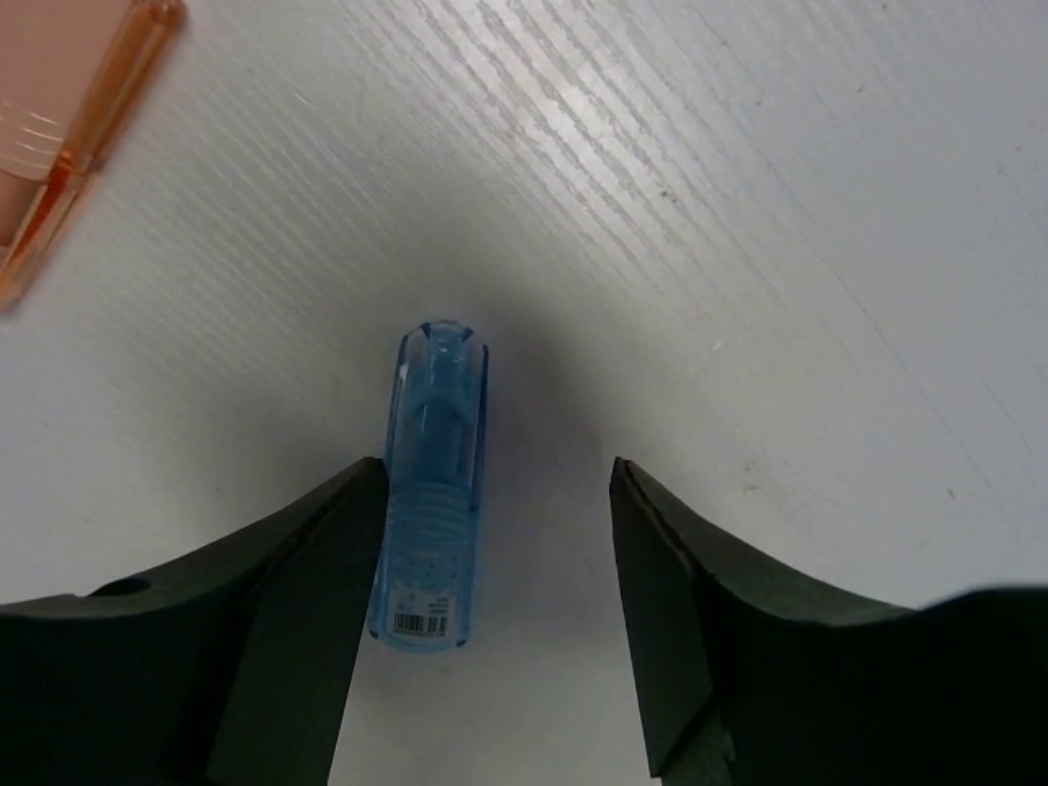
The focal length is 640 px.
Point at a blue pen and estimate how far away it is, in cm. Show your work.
Pixel: (420, 613)
Edge pixels: (417, 651), (446, 321)
Apparent span = √((446 - 417)² + (651 - 321)²) = 331 px
True span ≈ 8.3 cm
Distance = focal length × true span / apparent span = 640 × 8.3 / 331 = 16.0 cm
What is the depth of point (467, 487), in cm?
15.4
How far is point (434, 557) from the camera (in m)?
0.15
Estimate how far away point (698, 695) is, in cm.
7.6
